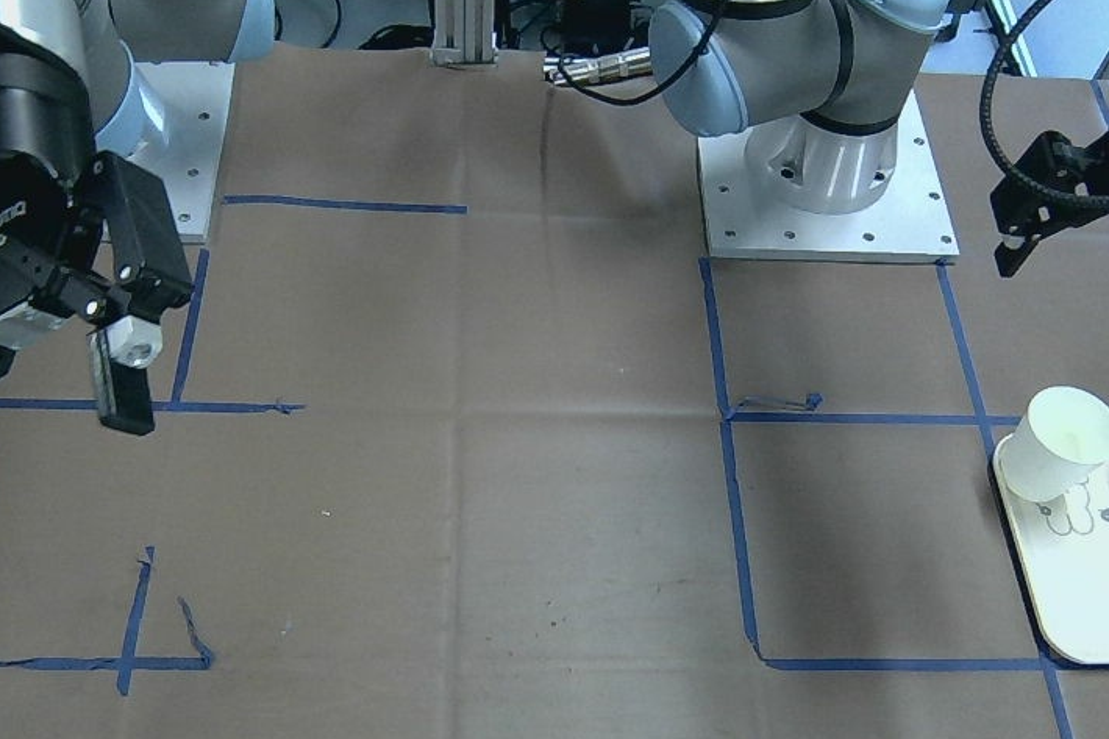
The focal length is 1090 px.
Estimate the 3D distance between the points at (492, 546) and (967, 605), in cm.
39.7
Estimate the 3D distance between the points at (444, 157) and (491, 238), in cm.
11.5
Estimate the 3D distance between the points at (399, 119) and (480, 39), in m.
0.124
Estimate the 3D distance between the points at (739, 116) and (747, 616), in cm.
42.7
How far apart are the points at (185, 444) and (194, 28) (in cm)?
35.8
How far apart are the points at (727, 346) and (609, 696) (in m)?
0.369
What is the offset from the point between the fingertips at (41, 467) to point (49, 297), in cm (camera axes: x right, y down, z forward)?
0.2, -6.6, 0.2
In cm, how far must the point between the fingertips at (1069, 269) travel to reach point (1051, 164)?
12.1
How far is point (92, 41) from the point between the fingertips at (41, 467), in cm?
25.6
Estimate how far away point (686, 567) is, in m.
0.907
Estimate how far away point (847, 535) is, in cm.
93.0
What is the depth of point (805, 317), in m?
1.046
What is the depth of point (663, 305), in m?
1.044
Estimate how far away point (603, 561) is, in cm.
90.8
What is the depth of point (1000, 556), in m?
0.923
